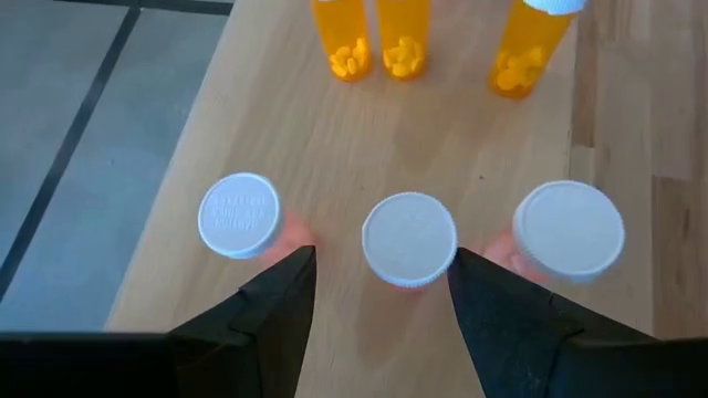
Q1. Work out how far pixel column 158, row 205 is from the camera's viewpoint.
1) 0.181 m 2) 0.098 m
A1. 1

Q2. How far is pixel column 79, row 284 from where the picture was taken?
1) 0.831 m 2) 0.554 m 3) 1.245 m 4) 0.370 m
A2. 3

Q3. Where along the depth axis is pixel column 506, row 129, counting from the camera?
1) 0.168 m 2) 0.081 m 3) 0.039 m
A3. 1

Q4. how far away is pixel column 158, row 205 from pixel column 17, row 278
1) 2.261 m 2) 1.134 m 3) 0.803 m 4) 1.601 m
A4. 4

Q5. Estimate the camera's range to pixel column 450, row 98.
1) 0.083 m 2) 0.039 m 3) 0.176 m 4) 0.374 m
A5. 3

